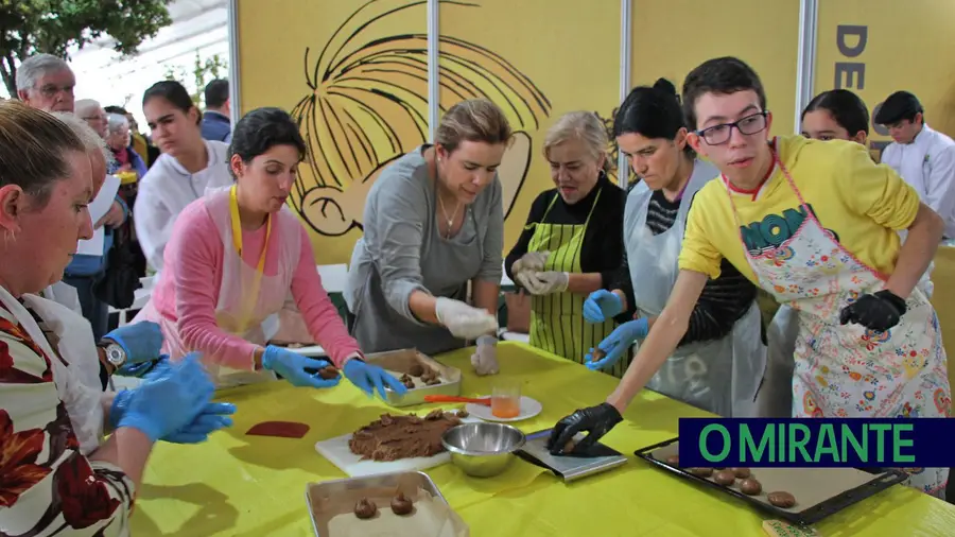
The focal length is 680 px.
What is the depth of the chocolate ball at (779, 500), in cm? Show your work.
Edge pixels: (767, 500), (795, 500)
Physical size: about 5.2 cm
Size in the image = 795 - 767 = 28 px
Depth = focal length * physical size / size in the image = 680 * 5.2 / 28 = 126.3 cm
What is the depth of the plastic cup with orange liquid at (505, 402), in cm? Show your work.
Edge pixels: (505, 380), (505, 419)
Physical size: about 10.3 cm
Size in the image = 419 - 380 = 39 px
Depth = focal length * physical size / size in the image = 680 * 10.3 / 39 = 179.6 cm
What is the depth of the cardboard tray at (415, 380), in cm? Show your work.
Edge pixels: (365, 355), (460, 393)
Physical size: about 30.7 cm
Size in the image = sqrt((460 - 365)^2 + (393 - 355)^2) = 102 px
Depth = focal length * physical size / size in the image = 680 * 30.7 / 102 = 204.7 cm
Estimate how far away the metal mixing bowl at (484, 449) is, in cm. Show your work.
Edge pixels: (442, 441), (525, 441)
Physical size: about 18.6 cm
Size in the image = 525 - 442 = 83 px
Depth = focal length * physical size / size in the image = 680 * 18.6 / 83 = 152.4 cm
